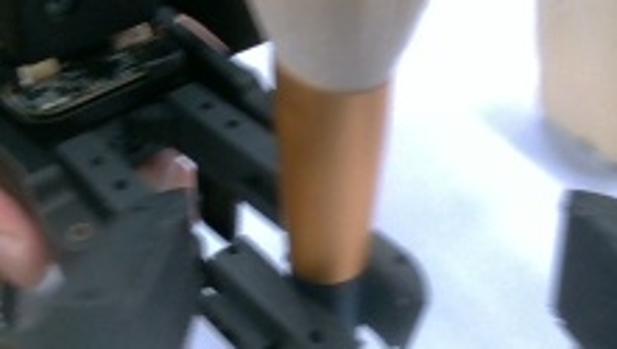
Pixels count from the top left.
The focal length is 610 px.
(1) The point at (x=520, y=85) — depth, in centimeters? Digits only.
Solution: 36.8
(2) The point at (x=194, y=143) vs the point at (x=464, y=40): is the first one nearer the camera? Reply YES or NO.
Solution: YES
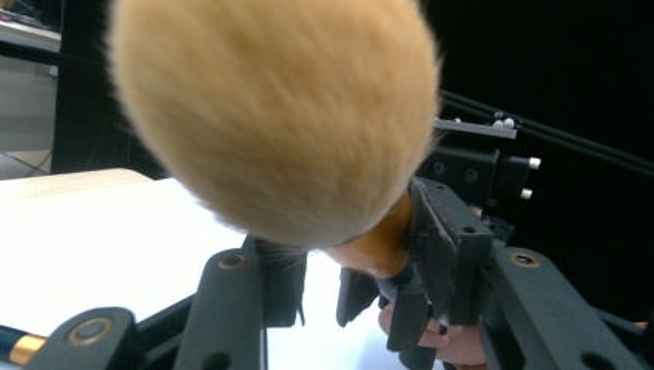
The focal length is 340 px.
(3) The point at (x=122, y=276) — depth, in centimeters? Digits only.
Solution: 31.7
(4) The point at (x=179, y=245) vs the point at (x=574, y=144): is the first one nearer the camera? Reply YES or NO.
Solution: YES
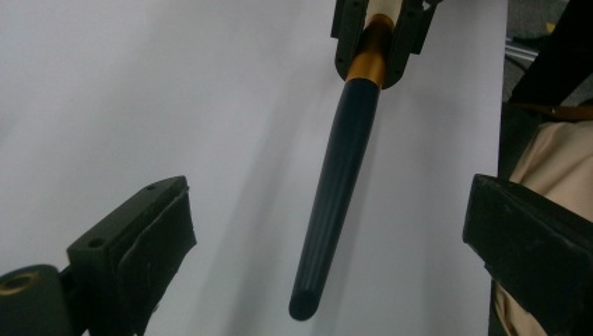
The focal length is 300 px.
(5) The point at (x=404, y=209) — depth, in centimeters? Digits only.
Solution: 17.9
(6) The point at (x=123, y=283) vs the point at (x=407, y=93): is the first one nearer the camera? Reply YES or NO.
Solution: YES
